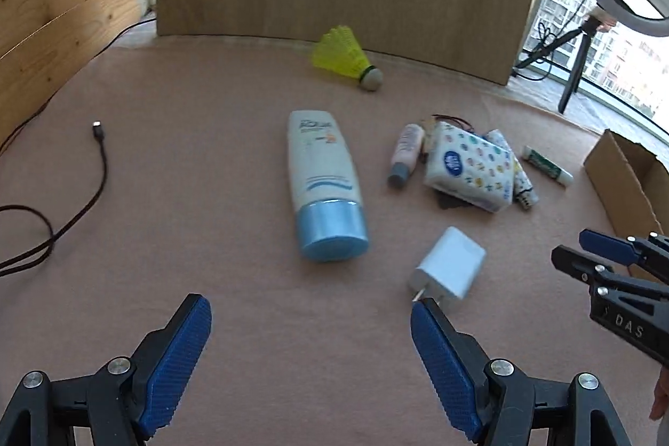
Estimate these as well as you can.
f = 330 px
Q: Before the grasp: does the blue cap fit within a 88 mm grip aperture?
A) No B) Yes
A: B) Yes
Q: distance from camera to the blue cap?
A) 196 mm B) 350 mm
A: A) 196 mm
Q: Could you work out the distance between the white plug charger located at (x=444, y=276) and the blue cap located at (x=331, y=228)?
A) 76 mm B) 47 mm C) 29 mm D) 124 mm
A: A) 76 mm
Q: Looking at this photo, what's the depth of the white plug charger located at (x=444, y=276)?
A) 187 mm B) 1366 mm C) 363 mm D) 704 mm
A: A) 187 mm
